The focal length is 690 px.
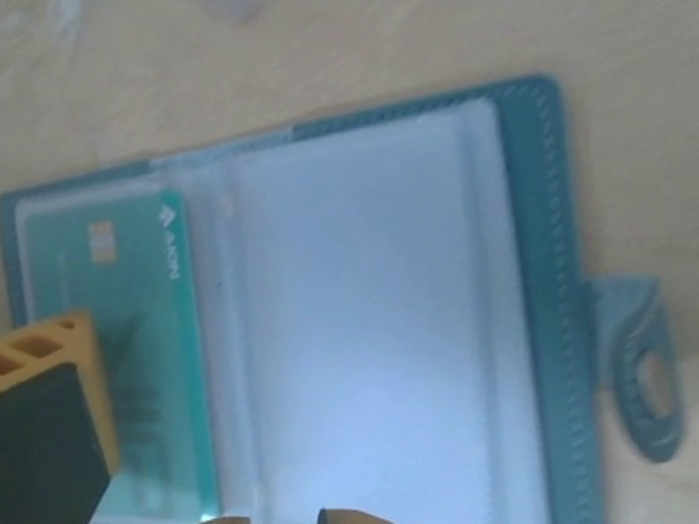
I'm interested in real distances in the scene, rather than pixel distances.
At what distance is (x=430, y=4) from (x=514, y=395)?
8.6 cm

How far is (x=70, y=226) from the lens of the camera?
19.2 centimetres

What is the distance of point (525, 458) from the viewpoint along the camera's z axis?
0.489 ft

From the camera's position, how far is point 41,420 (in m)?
0.131

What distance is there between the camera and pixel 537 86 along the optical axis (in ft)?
0.476

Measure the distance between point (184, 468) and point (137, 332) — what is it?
0.038m

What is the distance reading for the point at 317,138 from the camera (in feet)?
0.537

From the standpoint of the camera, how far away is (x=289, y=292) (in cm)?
16.8

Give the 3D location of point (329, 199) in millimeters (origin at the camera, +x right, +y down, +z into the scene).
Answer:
(-5, -14, 163)

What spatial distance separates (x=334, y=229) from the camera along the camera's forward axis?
6.40 inches

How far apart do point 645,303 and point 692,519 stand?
4.4 centimetres

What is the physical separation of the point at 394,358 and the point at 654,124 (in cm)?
7.1

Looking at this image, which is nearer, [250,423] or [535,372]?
[535,372]

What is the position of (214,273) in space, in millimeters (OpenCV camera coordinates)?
(-35, 3, 175)

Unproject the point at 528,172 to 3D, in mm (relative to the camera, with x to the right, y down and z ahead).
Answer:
(36, -18, 147)

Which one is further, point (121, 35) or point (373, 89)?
point (121, 35)

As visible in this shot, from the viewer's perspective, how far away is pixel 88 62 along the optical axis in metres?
0.189

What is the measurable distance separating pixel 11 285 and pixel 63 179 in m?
0.039

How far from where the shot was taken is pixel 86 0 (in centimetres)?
18.8

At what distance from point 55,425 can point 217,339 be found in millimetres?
50
